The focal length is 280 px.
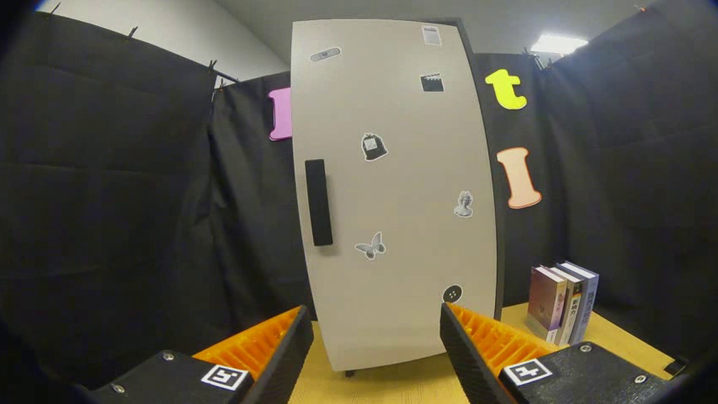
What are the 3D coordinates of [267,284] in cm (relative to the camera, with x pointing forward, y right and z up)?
(107.2, -38.9, -40.0)

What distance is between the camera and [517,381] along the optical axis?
0.192 ft

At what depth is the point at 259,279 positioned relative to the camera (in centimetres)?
108.0

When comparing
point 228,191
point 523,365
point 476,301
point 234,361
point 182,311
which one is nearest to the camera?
point 523,365

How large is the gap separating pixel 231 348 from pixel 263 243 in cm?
107.1

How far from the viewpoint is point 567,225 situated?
96.0 cm

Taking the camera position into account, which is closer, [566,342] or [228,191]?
[566,342]

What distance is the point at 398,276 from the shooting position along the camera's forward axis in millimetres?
392

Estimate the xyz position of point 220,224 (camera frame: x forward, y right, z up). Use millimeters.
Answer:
(1122, -617, -118)

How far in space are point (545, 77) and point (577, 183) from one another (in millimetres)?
671

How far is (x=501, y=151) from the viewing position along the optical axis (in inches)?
42.83

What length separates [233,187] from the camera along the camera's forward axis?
44.66 inches

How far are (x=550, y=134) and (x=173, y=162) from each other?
1.72m

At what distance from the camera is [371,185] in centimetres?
38.1

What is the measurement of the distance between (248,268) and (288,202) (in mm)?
372

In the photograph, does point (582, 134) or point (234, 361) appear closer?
point (234, 361)

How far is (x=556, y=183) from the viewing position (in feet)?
3.29

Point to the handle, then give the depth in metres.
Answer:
[318, 202], 0.362 metres
